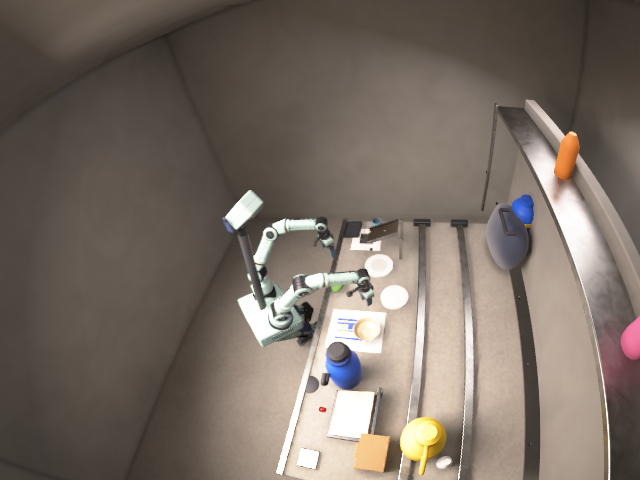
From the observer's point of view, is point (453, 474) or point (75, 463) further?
point (75, 463)

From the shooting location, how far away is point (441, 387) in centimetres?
135.5

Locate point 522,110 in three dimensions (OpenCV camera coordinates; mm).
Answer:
(1278, -817, 1522)

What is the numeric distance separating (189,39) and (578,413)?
370.7cm

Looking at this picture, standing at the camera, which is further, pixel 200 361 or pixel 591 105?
pixel 200 361

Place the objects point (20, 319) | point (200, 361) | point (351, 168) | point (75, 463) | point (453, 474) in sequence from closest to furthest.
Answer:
point (453, 474) → point (20, 319) → point (75, 463) → point (200, 361) → point (351, 168)

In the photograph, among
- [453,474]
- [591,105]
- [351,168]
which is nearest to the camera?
[453,474]

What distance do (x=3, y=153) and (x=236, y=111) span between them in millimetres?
2143

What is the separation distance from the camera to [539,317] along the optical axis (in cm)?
137.4

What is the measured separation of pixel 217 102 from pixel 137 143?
93.8 centimetres

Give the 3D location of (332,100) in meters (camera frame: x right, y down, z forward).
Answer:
(0.110, -1.226, 2.506)

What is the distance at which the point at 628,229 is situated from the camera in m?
1.302

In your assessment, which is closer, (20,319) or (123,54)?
(20,319)

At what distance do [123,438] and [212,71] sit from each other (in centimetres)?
341.9

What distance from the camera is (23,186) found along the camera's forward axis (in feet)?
4.078

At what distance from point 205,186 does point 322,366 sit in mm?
2362

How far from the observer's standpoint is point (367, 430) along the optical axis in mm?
1194

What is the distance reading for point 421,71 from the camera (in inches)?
83.55

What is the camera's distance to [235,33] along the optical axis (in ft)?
7.108

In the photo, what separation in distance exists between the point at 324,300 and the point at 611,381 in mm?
1578

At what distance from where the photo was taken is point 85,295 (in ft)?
5.710

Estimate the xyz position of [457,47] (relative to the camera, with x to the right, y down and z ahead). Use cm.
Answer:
(106.7, -149.3, 188.8)

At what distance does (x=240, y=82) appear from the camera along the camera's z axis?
2528 mm
